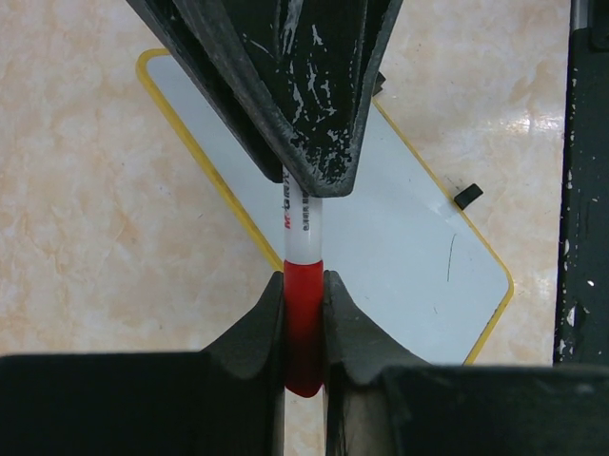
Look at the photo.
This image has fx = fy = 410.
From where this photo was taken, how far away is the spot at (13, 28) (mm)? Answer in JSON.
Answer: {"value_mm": 495}
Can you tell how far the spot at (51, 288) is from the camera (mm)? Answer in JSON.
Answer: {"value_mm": 473}
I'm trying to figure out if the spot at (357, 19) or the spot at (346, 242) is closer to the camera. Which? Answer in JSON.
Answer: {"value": "spot at (357, 19)"}
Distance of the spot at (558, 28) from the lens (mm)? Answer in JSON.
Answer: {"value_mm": 394}
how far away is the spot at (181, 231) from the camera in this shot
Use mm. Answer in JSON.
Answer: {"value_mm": 449}
